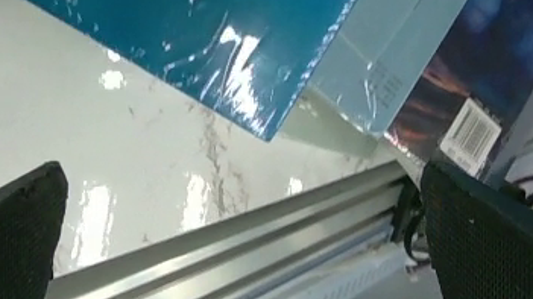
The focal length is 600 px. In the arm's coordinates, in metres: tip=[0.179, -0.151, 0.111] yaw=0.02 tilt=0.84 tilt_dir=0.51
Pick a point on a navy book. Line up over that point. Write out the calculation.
Navy book: at (463, 108)
Where the gripper would land: (34, 40)
Gap right in the image ≈ 0.188 m
Gap up in the image ≈ -0.074 m
Image right, in the arm's axes = (cos(yaw), sin(yaw)) = (cos(0.02), sin(0.02)) = (1.000, 0.020)
Image up, in the arm's axes = (-sin(yaw), cos(yaw)) = (-0.020, 1.000)
Move = gap right × image right + gap up × image up = 0.188 × (1.000, 0.020) + (-0.074) × (-0.020, 1.000) = (0.189, -0.070) m
Target = tip + move = (0.179, -0.151) + (0.189, -0.070) = (0.368, -0.221) m
Distance to move = √(0.189² + (-0.070)²) = 0.202 m
Already lined up (within 0.02 m)? 0.202 ≥ 0.02, so no
